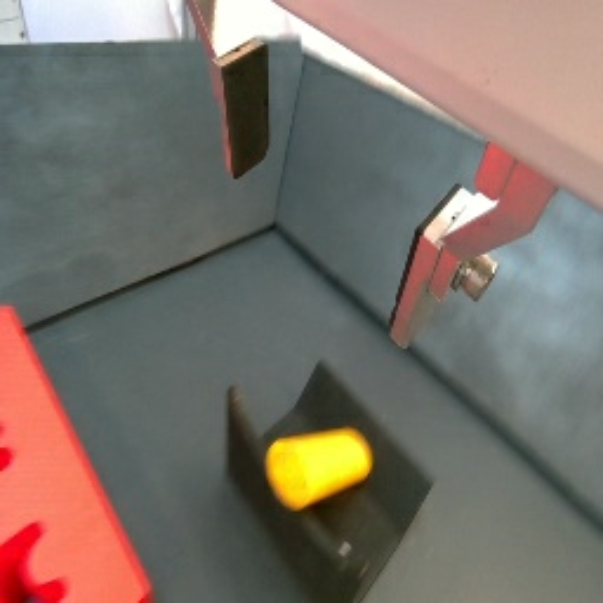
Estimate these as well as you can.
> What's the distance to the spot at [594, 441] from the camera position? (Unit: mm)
324 mm
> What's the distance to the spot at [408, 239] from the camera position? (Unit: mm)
440 mm
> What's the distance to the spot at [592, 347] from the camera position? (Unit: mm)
340 mm
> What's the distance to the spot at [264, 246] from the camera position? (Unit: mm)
511 mm
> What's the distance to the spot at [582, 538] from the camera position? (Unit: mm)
305 mm
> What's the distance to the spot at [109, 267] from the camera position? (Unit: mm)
400 mm
